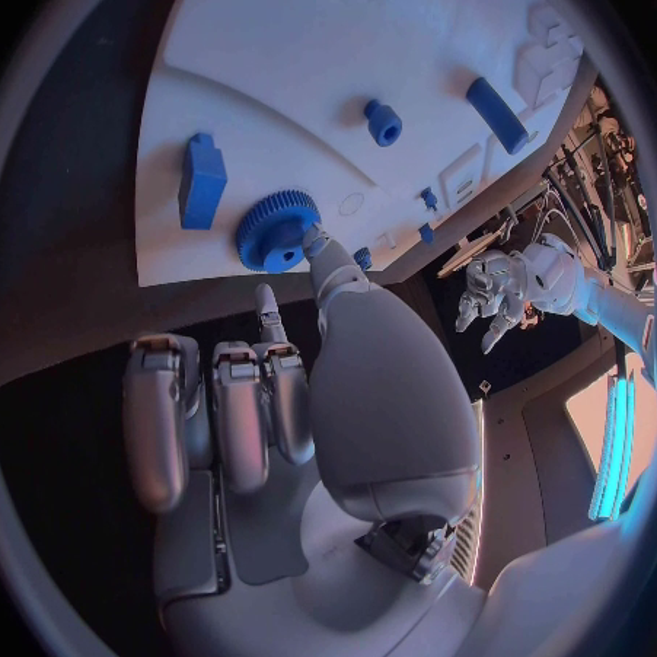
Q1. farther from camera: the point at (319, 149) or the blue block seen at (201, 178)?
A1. the point at (319, 149)

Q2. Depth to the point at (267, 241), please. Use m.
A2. 0.111 m

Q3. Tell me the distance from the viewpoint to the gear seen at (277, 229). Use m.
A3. 0.109 m

